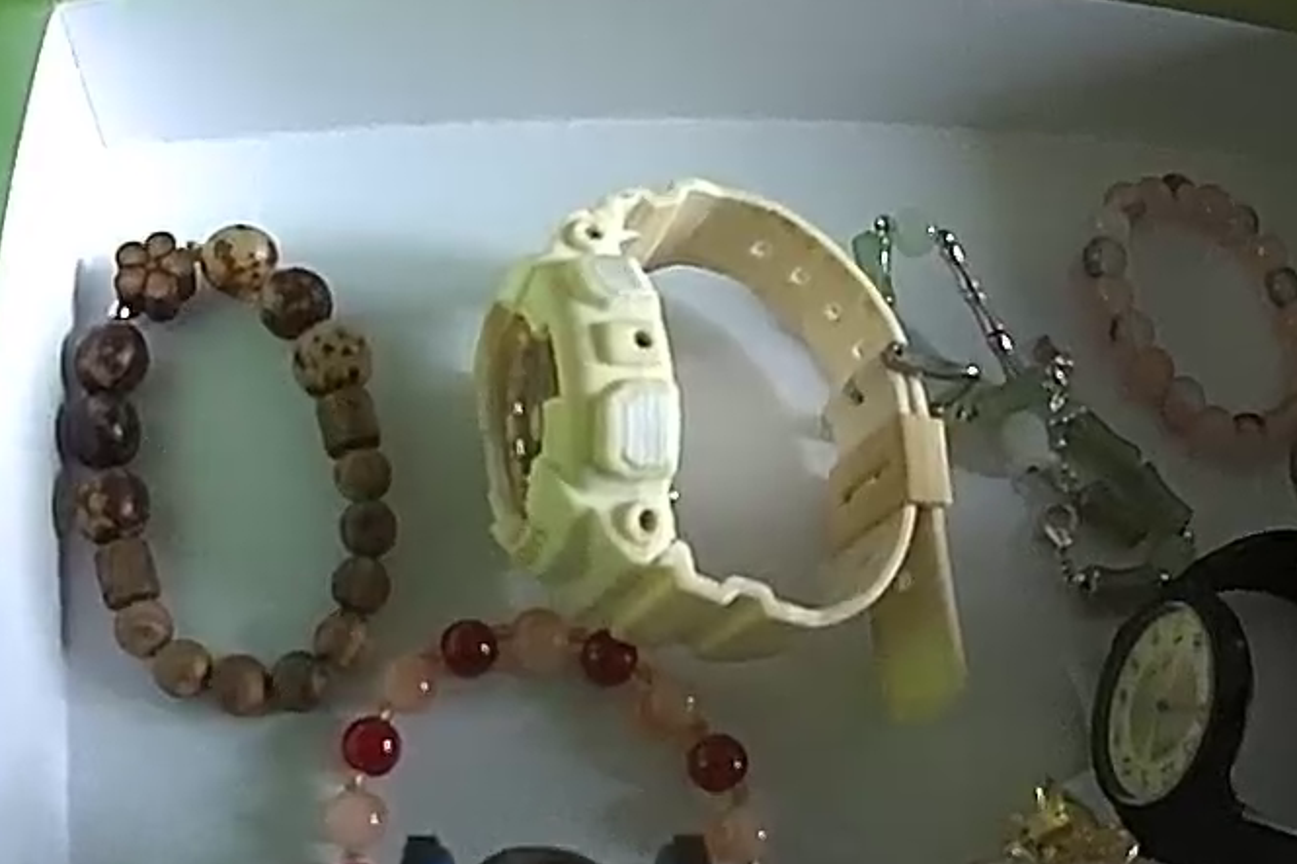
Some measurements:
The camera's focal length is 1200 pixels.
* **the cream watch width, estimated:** 6 cm
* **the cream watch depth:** 14 cm
